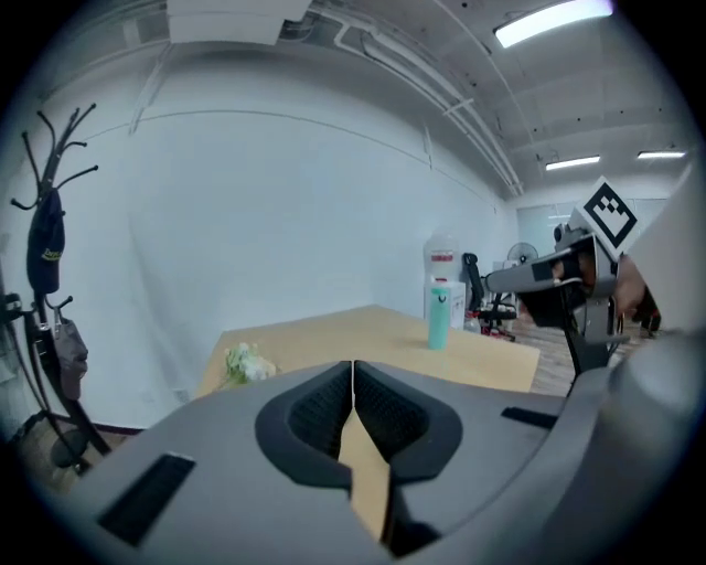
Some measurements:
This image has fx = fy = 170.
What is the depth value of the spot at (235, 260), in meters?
0.87m
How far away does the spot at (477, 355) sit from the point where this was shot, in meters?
0.51m
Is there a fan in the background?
Yes, there is a fan in the background on the right.
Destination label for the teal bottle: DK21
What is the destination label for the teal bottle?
The destination label for the teal bottle is DK21.
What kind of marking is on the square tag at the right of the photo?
The tag has a blocky black-and-white marker pattern on it.
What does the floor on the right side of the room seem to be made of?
The floor seems to be made of wood or wood-look planks.
